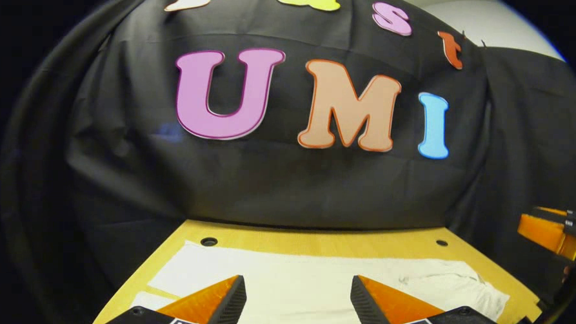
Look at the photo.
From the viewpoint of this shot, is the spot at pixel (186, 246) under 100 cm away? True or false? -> True
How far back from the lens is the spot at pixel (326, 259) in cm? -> 49.0
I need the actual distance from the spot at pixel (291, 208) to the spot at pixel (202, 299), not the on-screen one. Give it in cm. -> 54.2
